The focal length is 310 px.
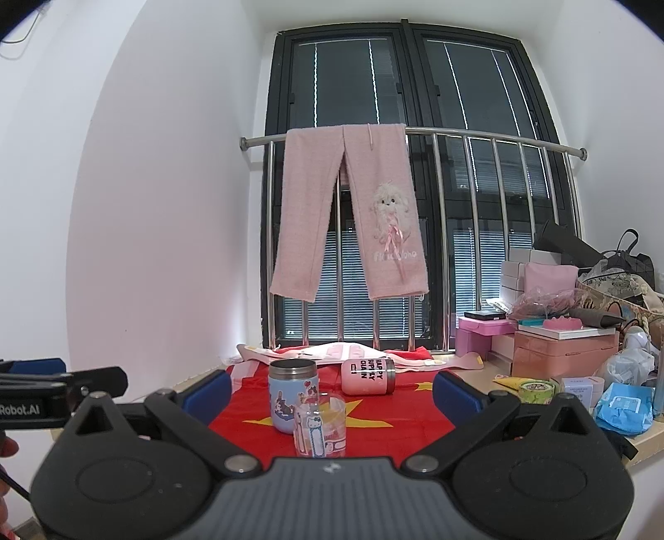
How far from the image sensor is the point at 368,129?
1.065m

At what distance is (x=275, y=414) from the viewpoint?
1.563 feet

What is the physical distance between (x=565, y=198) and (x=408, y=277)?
2.980ft

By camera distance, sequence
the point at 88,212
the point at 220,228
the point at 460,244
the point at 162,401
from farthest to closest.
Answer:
the point at 460,244 > the point at 220,228 > the point at 88,212 > the point at 162,401

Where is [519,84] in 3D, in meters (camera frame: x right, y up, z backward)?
(1.000, 1.173, -1.128)

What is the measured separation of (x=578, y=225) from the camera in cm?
102.2

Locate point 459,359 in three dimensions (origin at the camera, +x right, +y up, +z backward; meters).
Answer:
(0.409, -0.186, -0.939)

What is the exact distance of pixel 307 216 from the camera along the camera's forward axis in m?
1.060

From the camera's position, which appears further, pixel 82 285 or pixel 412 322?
pixel 412 322

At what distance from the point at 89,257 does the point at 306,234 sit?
727mm

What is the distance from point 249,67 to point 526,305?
1.489 m

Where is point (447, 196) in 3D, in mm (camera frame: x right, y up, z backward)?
(456, 420, -1129)

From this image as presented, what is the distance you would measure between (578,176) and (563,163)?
0.097 meters

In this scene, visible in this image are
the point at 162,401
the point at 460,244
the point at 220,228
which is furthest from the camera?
the point at 460,244

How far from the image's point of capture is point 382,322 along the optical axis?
46.52 inches

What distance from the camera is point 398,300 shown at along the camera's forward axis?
1.185 meters

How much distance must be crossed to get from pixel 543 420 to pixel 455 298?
1.165 m

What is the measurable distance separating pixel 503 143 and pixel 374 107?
2.017 feet

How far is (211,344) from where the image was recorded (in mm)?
957

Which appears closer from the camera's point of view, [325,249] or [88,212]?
[88,212]

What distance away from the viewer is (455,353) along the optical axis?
1075 mm

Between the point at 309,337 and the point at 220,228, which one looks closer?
the point at 220,228

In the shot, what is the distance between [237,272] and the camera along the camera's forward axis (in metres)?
1.174
